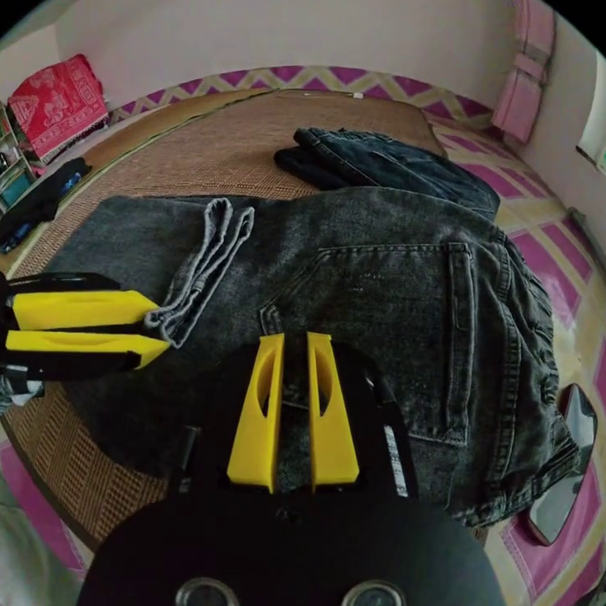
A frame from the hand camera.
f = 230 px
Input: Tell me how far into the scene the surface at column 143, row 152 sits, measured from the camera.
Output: About 645 mm.
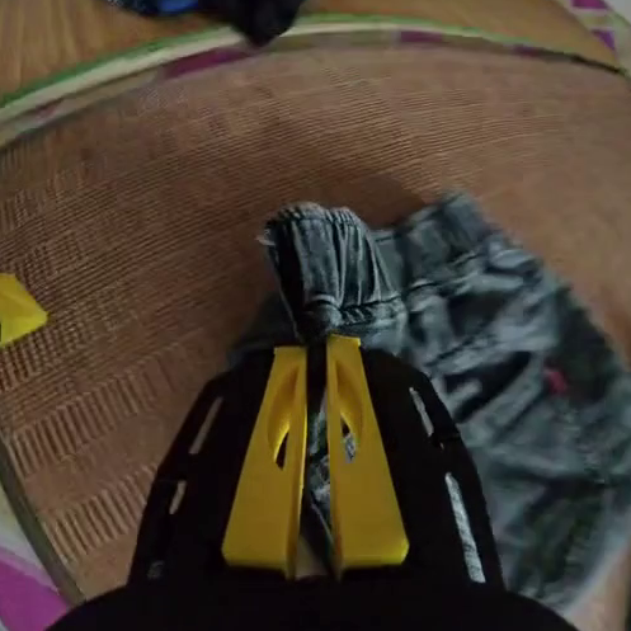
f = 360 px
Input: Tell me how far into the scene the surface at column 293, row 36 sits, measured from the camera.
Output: About 451 mm.
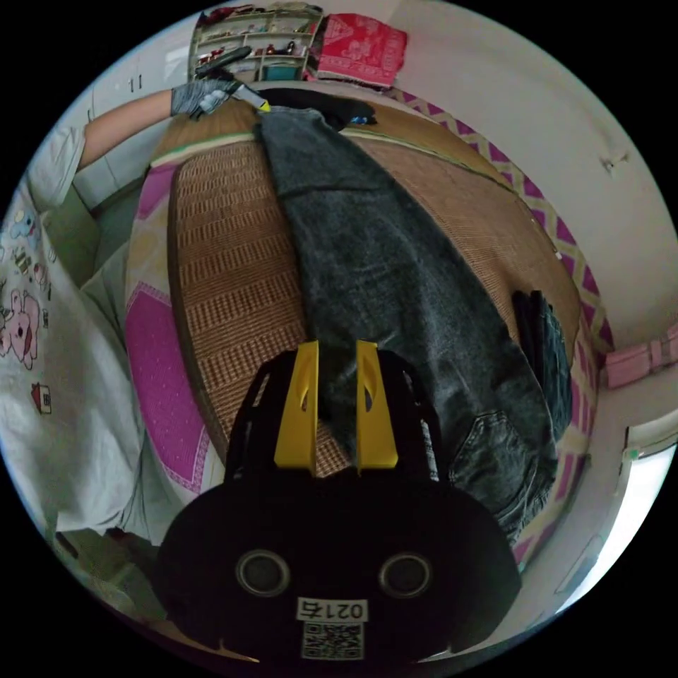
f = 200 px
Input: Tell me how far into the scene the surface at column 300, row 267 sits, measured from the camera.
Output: About 256 mm.
